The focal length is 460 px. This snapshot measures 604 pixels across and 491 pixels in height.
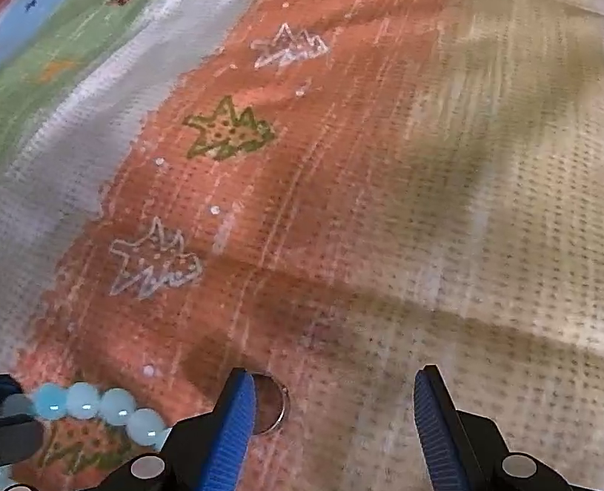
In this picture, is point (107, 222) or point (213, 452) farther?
point (107, 222)

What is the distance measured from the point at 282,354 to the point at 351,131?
0.311ft

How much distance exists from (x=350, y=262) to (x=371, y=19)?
0.483 feet

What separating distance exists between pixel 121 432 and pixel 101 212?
91 mm

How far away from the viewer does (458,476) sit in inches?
2.86

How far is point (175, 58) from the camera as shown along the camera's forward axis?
8.90 inches

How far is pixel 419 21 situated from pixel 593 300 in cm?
16.9

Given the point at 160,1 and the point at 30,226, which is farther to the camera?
the point at 160,1

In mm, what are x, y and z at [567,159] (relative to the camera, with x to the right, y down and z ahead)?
(106, -36, 160)

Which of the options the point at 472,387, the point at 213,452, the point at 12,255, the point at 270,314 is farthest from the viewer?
the point at 12,255

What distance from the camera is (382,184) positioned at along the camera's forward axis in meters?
0.166

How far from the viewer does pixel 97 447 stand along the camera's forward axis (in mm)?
131

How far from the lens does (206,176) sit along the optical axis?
18.1 cm

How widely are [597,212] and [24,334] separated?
0.227 metres

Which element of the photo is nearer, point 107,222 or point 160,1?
point 107,222

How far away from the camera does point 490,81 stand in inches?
7.41

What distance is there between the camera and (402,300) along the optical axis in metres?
0.142

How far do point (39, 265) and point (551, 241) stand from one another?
0.200 meters

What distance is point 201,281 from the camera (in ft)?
0.515

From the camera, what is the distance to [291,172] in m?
0.175

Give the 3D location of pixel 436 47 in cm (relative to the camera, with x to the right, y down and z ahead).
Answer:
(6.5, -10.0, 20.5)

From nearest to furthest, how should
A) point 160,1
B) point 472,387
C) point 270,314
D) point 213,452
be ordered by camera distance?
point 213,452 → point 472,387 → point 270,314 → point 160,1

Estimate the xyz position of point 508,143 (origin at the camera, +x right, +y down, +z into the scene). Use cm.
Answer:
(8.2, -4.2, 16.8)
